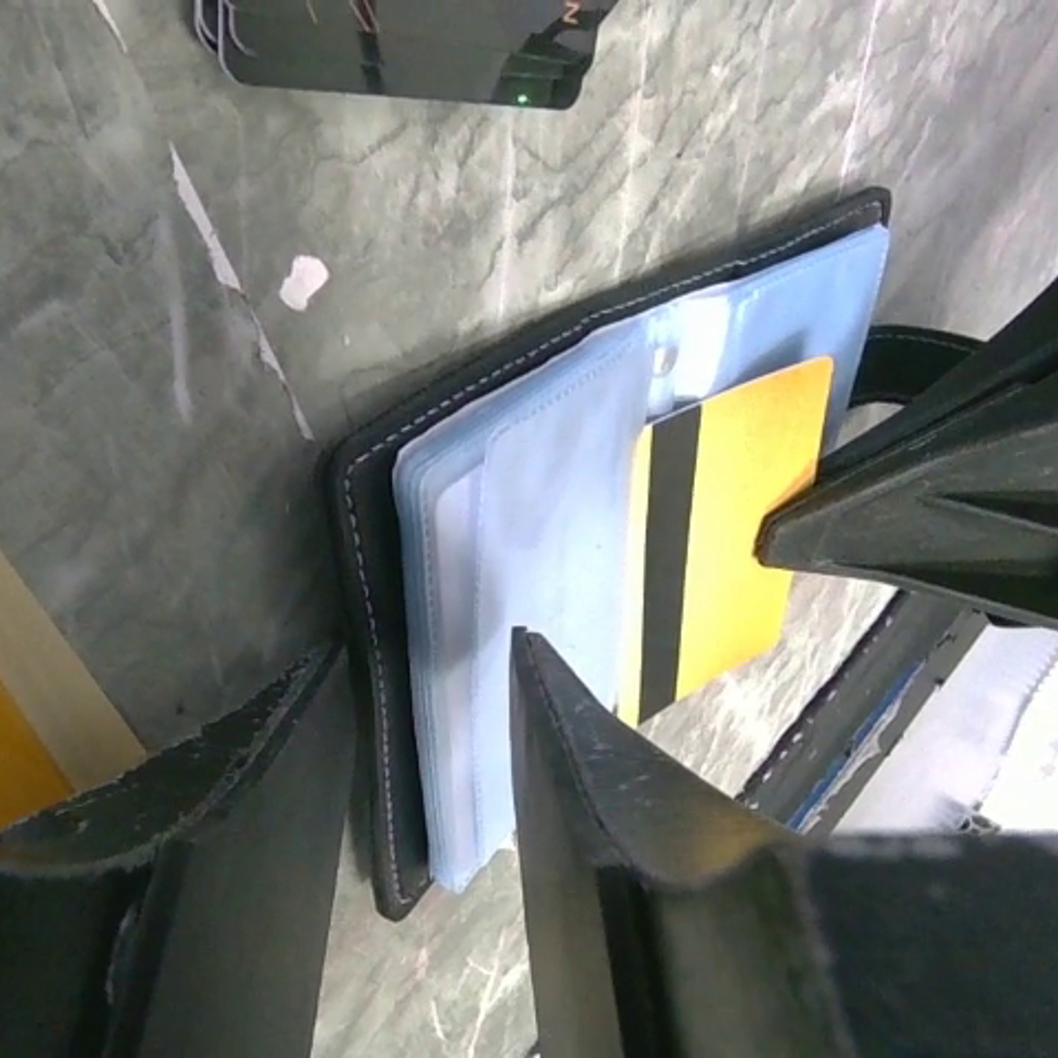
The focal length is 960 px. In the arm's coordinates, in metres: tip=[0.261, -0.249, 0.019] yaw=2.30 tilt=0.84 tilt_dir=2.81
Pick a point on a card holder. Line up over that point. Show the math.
Card holder: pixel (355, 474)
Where the gripper would land: (428, 646)
Gap right in the image ~ -0.010 m
Gap up in the image ~ 0.031 m
Image right, in the arm's axes = (cos(yaw), sin(yaw)) = (cos(2.30), sin(2.30)) = (-0.666, 0.746)
Image up, in the arm's axes = (-sin(yaw), cos(yaw)) = (-0.746, -0.666)
Move = gap right * image right + gap up * image up = -0.010 * (-0.666, 0.746) + 0.031 * (-0.746, -0.666) = (-0.016, -0.028) m
Goal = tip + move = (0.261, -0.249) + (-0.016, -0.028) = (0.245, -0.277) m
Length of the move = sqrt((-0.016)**2 + (-0.028)**2) = 0.032 m
Lined up to begin with (within 0.02 m)? 0.032 >= 0.02, so no
